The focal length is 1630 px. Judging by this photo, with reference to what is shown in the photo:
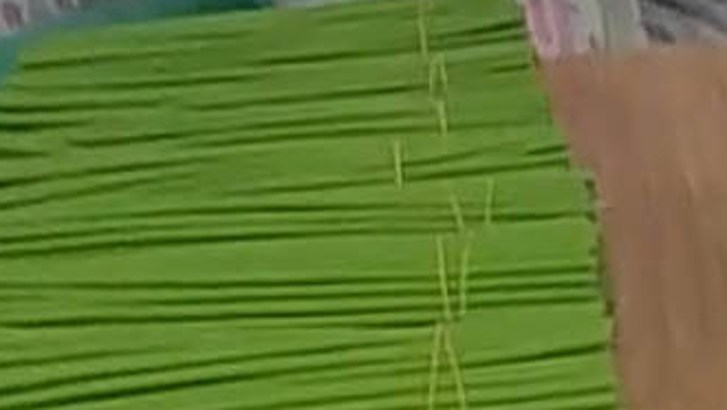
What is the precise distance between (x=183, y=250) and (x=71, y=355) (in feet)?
0.249

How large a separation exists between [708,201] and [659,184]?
29 mm

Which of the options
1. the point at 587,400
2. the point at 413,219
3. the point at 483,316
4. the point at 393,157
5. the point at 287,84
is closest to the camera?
the point at 587,400

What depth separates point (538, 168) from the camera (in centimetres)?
65.8

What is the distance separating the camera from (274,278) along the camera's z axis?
22.96 inches

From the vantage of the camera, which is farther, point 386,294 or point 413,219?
point 413,219

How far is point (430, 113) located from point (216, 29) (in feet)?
0.628

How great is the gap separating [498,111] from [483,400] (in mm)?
243

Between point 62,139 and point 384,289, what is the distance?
229 mm

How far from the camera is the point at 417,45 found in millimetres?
844

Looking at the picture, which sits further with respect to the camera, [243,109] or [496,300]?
[243,109]

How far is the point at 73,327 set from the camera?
1.865ft

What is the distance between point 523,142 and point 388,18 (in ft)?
0.710

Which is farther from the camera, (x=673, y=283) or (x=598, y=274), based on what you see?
(x=673, y=283)

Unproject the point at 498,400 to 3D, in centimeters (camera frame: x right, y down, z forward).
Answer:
(4.2, 6.1, 51.2)

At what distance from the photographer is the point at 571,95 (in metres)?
0.847

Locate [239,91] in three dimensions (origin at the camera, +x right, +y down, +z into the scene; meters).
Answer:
(-0.060, -0.055, 0.792)

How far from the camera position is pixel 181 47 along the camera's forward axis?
835 mm

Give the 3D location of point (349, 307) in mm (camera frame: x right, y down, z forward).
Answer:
(-5, 35, 559)

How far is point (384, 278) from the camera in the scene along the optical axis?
0.572 meters

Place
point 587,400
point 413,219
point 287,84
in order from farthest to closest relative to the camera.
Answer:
point 287,84
point 413,219
point 587,400

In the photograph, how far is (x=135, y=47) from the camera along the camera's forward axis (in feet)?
2.795

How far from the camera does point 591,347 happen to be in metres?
0.513
